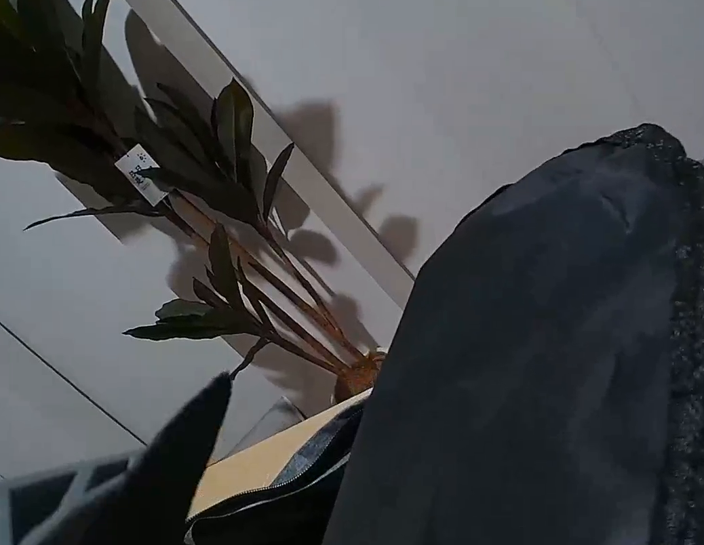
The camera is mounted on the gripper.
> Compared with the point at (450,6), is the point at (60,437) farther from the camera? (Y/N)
Y.
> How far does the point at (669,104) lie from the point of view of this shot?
4.6 ft.
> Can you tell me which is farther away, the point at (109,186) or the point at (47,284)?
The point at (47,284).
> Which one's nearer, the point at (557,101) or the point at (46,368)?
The point at (557,101).
